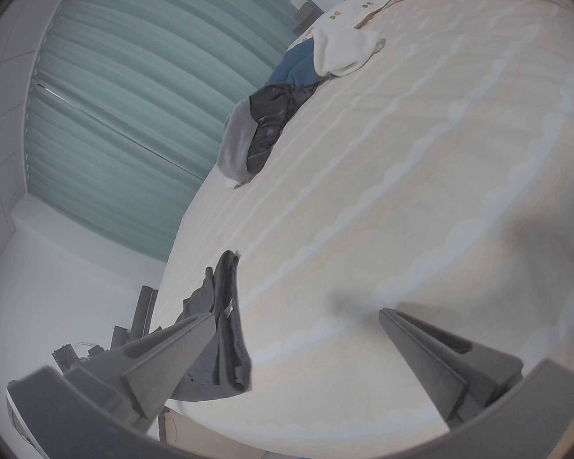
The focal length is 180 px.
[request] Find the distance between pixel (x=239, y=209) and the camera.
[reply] I'd estimate 38.3 cm.
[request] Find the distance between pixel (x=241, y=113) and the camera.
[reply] I'd estimate 36.0 cm.
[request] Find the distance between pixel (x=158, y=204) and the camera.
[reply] I'd estimate 178.3 cm.
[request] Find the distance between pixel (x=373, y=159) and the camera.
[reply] I'd estimate 15.8 cm.
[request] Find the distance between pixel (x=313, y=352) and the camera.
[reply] I'd estimate 12.4 cm.
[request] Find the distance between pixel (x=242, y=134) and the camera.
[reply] I'd estimate 36.9 cm.
